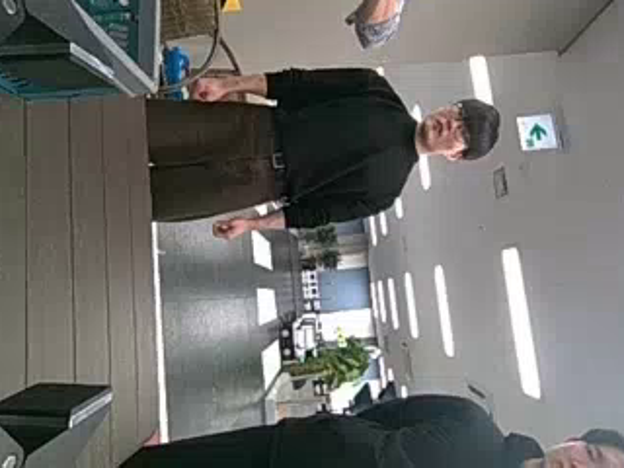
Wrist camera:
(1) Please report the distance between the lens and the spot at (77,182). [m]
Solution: 0.578 m
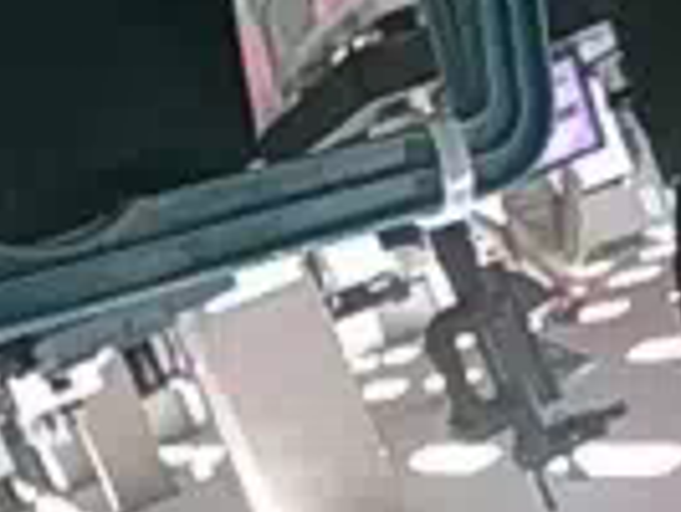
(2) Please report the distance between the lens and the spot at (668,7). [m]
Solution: 1.209 m
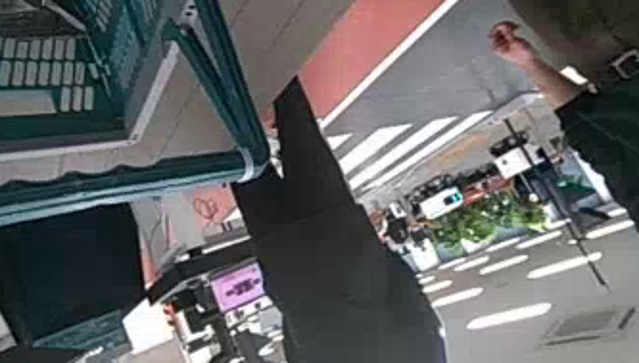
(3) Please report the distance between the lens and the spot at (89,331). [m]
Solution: 2.137 m
